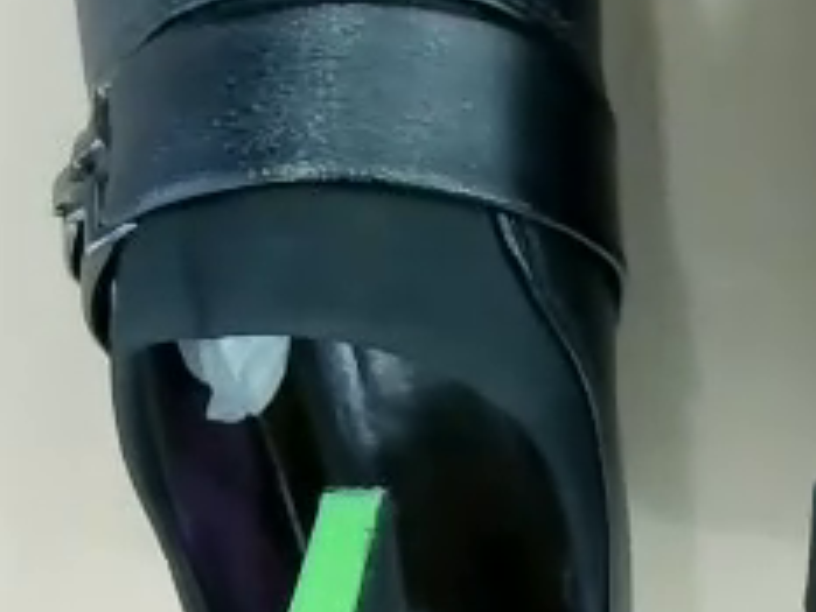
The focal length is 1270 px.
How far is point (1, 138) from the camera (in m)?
0.229
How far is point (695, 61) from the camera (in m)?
0.226
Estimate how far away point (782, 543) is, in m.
0.266
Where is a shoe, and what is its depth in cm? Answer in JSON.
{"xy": [344, 204], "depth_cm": 13.9}
